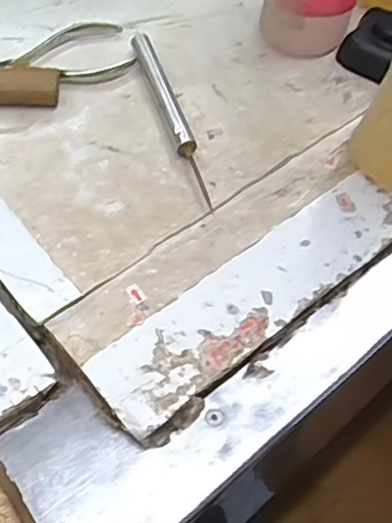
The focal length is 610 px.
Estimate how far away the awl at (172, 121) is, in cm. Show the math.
Edge pixels: (137, 32), (213, 210)
True size ~ 11.8 cm
Apparent size = sqrt((213 - 137)**2 + (210 - 32)**2) = 194 px
Depth = focal length * true size / apparent size = 610 * 11.8 / 194 = 37.1 cm
